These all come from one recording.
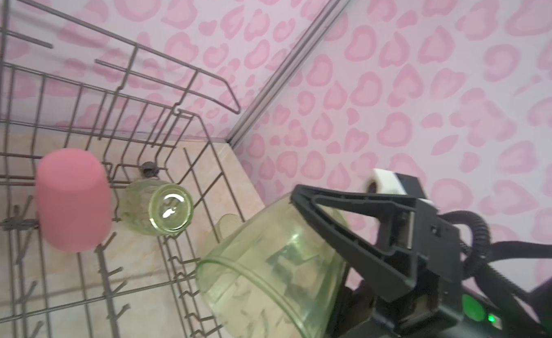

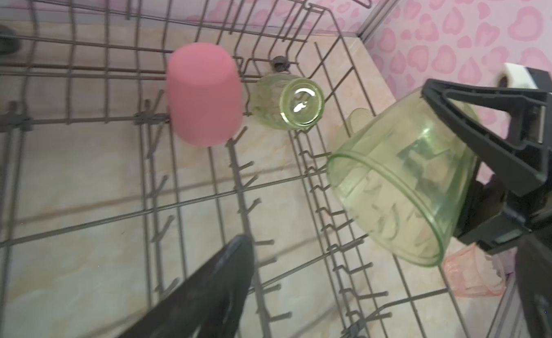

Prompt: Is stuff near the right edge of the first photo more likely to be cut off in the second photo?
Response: Yes

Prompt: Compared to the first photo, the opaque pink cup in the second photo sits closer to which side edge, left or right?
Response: Right

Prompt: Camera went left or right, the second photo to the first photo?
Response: Right

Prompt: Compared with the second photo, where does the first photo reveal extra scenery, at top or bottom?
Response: Top

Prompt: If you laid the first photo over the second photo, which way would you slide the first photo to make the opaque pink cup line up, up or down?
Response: Up

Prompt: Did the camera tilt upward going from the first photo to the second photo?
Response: No

